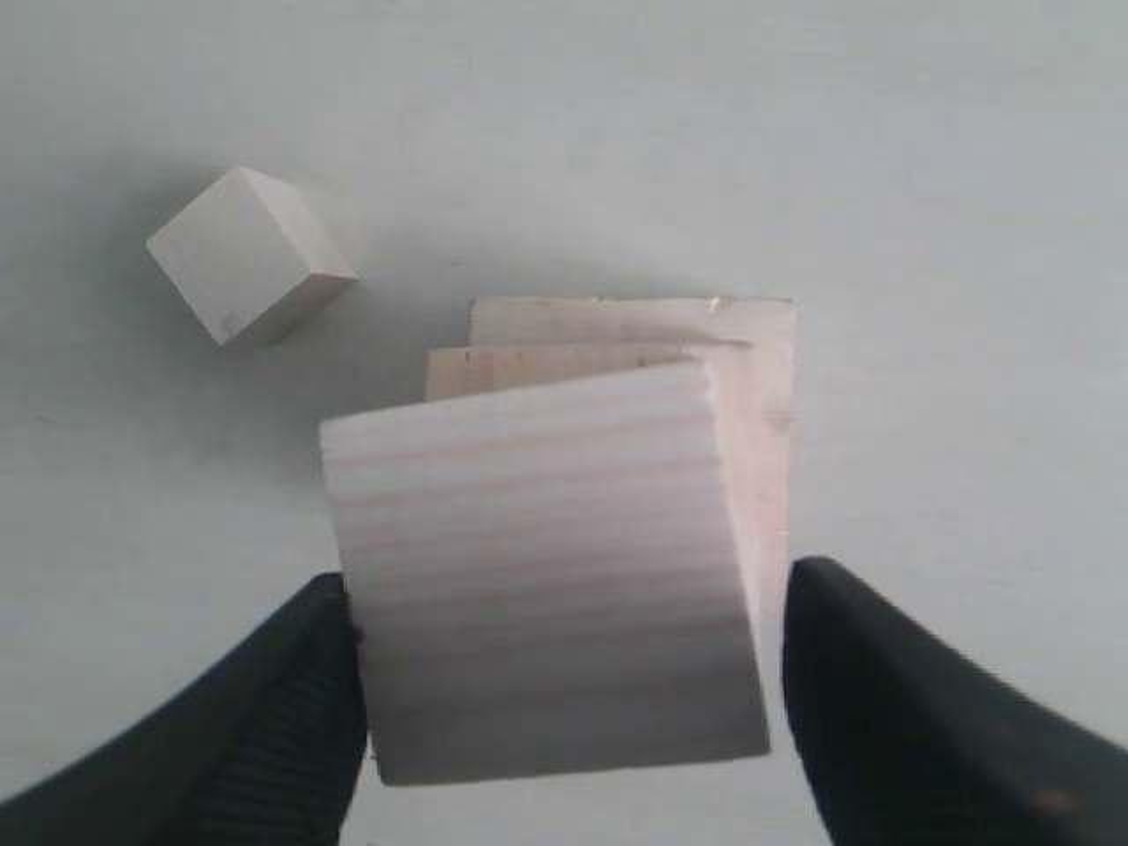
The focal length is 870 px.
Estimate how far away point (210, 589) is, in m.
0.321
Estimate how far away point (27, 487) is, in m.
0.329
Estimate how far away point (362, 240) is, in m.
0.304
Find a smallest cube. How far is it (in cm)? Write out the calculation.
Position in the image: (244, 254)
Edge pixels: (203, 194), (299, 323)
Apparent span = sqrt((299 - 203)**2 + (323 - 194)**2) = 161 px
True span ~ 5.0 cm
Distance = focal length * true span / apparent span = 870 * 5.0 / 161 = 27.0 cm
